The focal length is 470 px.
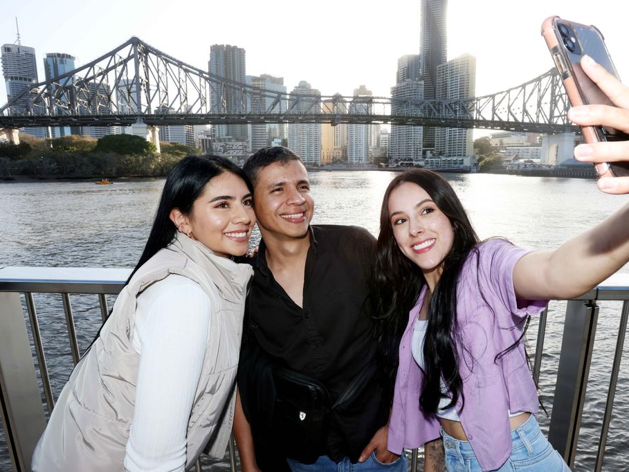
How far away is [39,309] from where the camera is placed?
9095 millimetres

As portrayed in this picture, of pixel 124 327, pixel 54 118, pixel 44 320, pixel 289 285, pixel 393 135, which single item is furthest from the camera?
pixel 393 135

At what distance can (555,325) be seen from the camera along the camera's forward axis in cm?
794

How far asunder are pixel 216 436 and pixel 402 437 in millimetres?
599

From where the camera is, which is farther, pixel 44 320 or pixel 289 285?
pixel 44 320

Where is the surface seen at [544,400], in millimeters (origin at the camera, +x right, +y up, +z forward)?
(2614, -1871, 5338)

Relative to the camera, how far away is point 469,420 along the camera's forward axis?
50.3 inches

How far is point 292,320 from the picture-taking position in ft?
5.16

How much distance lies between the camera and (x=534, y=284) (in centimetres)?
115

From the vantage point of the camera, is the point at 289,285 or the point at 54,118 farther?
the point at 54,118

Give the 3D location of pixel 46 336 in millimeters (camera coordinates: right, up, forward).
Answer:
(-4285, -1612, 7483)

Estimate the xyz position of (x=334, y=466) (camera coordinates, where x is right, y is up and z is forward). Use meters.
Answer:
(0.07, -0.81, 1.64)

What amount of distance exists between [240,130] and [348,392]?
242 feet

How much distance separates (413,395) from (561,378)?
65 centimetres

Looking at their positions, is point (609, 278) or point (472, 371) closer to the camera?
point (472, 371)

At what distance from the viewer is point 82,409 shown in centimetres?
121

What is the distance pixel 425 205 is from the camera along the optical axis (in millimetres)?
1440

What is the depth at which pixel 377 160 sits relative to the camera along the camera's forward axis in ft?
232

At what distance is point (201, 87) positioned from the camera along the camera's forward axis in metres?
50.3

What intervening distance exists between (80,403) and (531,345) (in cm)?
763

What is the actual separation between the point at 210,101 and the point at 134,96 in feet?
33.8

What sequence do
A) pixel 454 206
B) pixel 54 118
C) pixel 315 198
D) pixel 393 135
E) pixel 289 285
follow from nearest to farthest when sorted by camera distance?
pixel 454 206 → pixel 289 285 → pixel 315 198 → pixel 54 118 → pixel 393 135

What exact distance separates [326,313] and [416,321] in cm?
29
